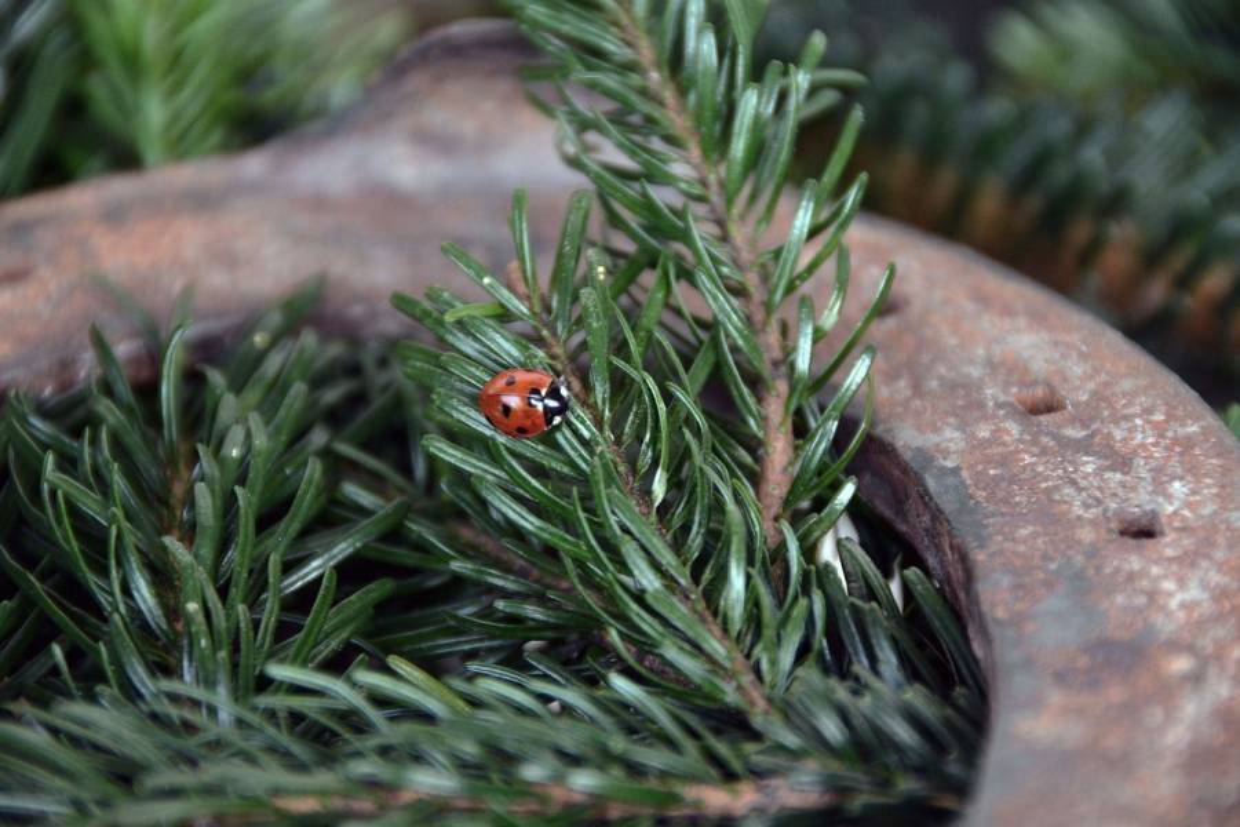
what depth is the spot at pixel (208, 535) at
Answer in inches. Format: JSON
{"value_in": 6.8}
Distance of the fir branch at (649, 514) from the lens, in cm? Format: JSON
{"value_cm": 16.5}
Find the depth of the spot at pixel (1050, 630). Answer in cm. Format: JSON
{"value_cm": 15.6}
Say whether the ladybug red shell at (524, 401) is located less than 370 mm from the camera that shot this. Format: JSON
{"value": true}
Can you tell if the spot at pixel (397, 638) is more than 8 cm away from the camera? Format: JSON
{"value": true}
